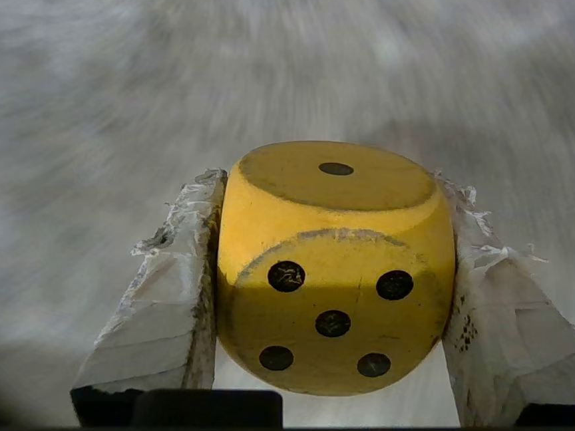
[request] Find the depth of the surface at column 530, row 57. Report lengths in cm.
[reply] Approx. 17.8 cm.
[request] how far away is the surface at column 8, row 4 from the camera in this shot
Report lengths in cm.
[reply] Approx. 20.0 cm.
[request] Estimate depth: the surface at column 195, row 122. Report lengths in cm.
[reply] Approx. 22.0 cm.
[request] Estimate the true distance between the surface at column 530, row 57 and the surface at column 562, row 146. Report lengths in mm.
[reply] Approx. 47 mm.
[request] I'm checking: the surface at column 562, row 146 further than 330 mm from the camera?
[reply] Nope.
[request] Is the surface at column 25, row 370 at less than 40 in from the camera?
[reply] Yep.
